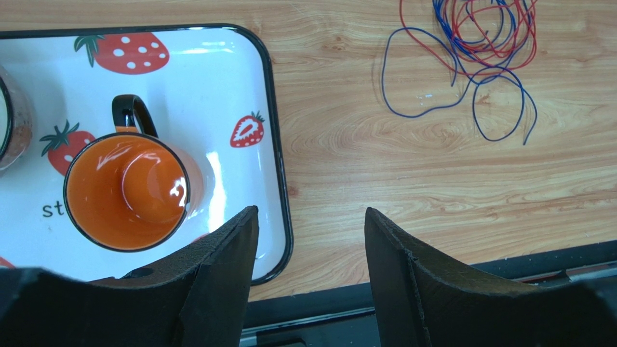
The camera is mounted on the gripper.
<question>With the camera turning rightward, would whatever is at the centre of the current view leave the shot later or earlier than the orange mug?
(A) earlier (B) later</question>
<answer>(B) later</answer>
<question>In the camera's view, would moving the gripper a little to the right bring it sideways nearer to the orange mug?
(A) no (B) yes</question>
<answer>(A) no</answer>
